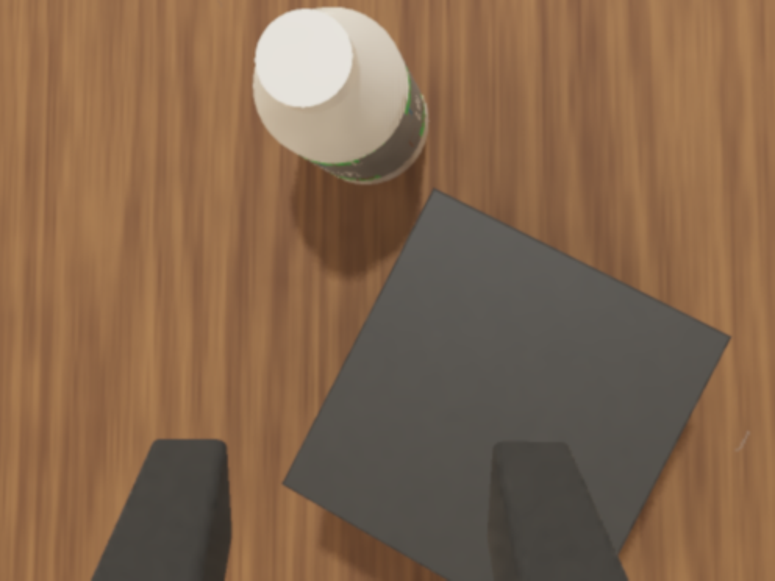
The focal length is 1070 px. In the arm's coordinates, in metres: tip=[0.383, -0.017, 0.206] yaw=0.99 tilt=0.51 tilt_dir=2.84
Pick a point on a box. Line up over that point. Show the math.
Box: pixel (489, 375)
Going straight down, the gripper lands at: (473, 351)
Gap right in the image ~ 0.005 m
Gap up in the image ~ -0.008 m
Image right, in the arm's axes = (cos(yaw), sin(yaw)) = (cos(0.99), sin(0.99)) = (0.549, 0.836)
Image up, in the arm's axes = (-sin(yaw), cos(yaw)) = (-0.836, 0.549)
Move = gap right * image right + gap up * image up = 0.005 * (0.549, 0.836) + (-0.008) * (-0.836, 0.549) = (0.009, 0.000) m
Target = tip + move = (0.383, -0.017) + (0.009, 0.000) = (0.392, -0.017) m
Distance to move = sqrt(0.009**2 + 0.000**2) = 0.009 m
Lined up already (within 0.02 m)? 0.009 < 0.02, so yes
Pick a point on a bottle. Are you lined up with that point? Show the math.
Bottle: pixel (339, 94)
Going straight down, the gripper lands at: (473, 351)
Gap right in the image ~ -0.039 m
Gap up in the image ~ 0.079 m
Image right, in the arm's axes = (cos(yaw), sin(yaw)) = (cos(0.99), sin(0.99)) = (0.549, 0.836)
Image up, in the arm's axes = (-sin(yaw), cos(yaw)) = (-0.836, 0.549)
Move = gap right * image right + gap up * image up = -0.039 * (0.549, 0.836) + 0.079 * (-0.836, 0.549) = (-0.087, 0.011) m
Target = tip + move = (0.383, -0.017) + (-0.087, 0.011) = (0.296, -0.006) m
Distance to move = sqrt((-0.087)**2 + 0.011**2) = 0.088 m
Lined up (within 0.02 m)? 0.088 >= 0.02, so no
